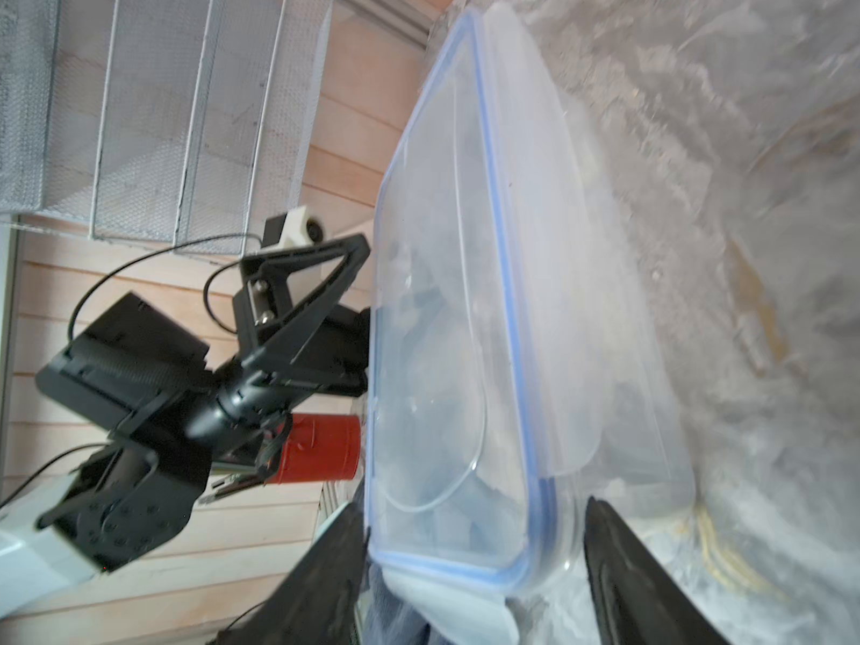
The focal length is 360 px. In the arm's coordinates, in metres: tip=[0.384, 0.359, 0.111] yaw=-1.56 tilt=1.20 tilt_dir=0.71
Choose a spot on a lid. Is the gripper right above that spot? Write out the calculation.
Lid: pixel (522, 401)
Going straight down, the gripper lands at: (684, 501)
Offset right in the image ≈ 0.022 m, ignoring height (the point only appears left of the landing spot because of the viewpoint)
Offset up in the image ≈ 0.027 m
Image right, in the arm's axes = (cos(yaw), sin(yaw)) = (cos(-1.56), sin(-1.56)) = (0.011, -1.000)
Image up, in the arm's axes = (-sin(yaw), cos(yaw)) = (1.000, 0.011)
Move = offset right × image right + offset up × image up = 0.022 × (0.011, -1.000) + 0.027 × (1.000, 0.011) = (0.027, -0.022) m
Goal = tip + move = (0.384, 0.359) + (0.027, -0.022) = (0.411, 0.337) m
Distance to move = √(0.027² + (-0.022)²) = 0.035 m
Lined up (within 0.02 m)? 0.035 ≥ 0.02, so no
